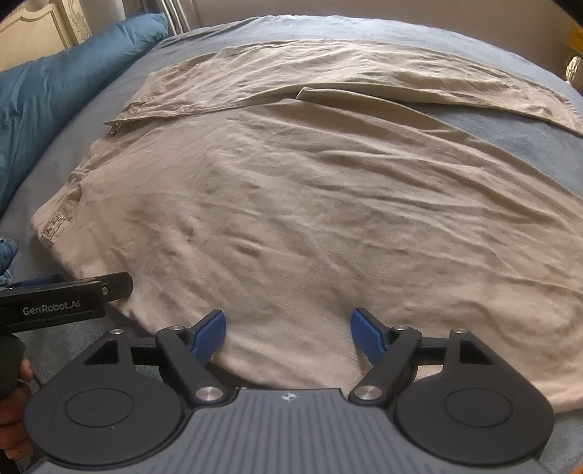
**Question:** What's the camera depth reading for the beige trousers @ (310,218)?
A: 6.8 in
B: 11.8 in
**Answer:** A

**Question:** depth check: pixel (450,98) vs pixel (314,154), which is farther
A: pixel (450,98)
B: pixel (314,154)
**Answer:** A

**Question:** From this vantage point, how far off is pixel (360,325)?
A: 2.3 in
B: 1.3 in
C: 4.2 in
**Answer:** C

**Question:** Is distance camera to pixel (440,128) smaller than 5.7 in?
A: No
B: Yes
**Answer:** A

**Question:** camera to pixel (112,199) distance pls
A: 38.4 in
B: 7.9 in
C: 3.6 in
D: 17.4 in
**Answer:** B

